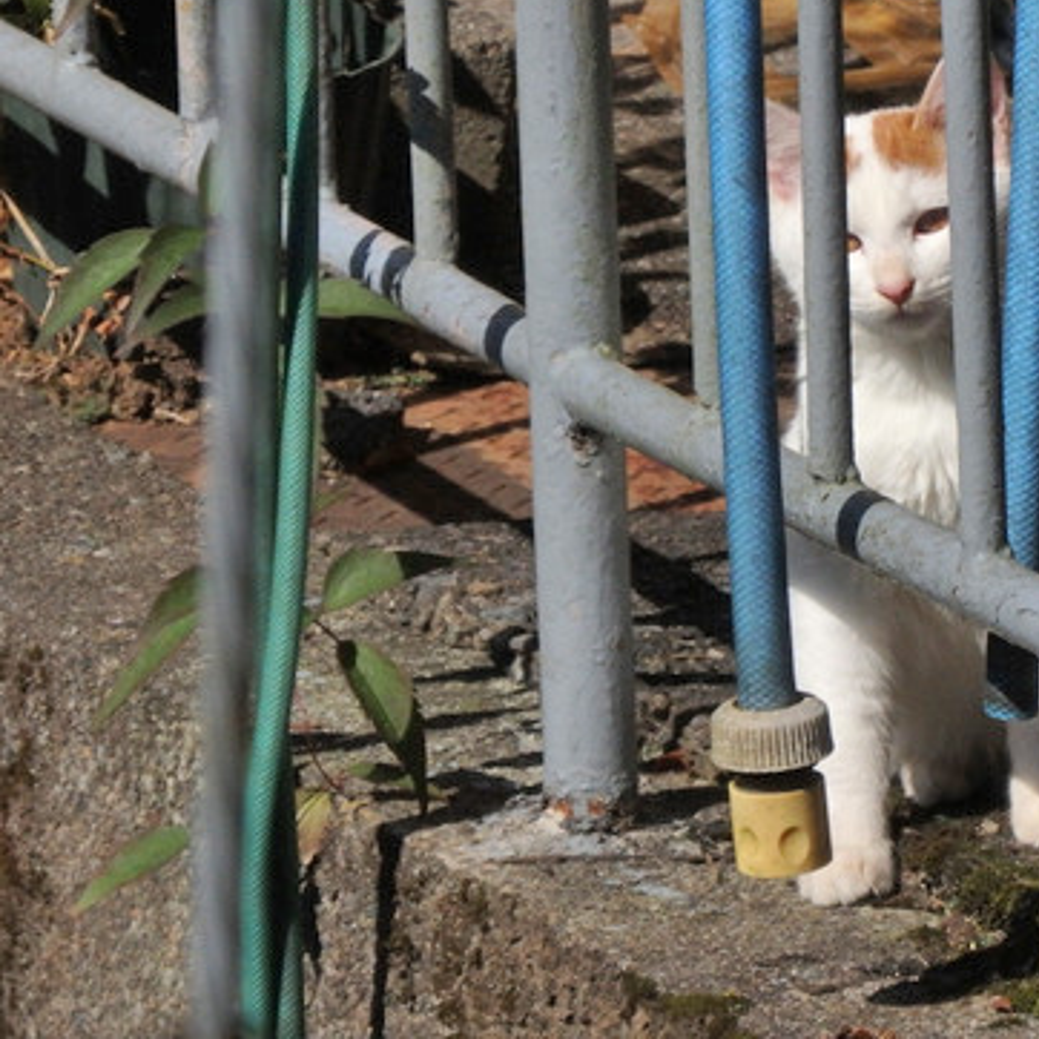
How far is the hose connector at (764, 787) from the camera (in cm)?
655.8
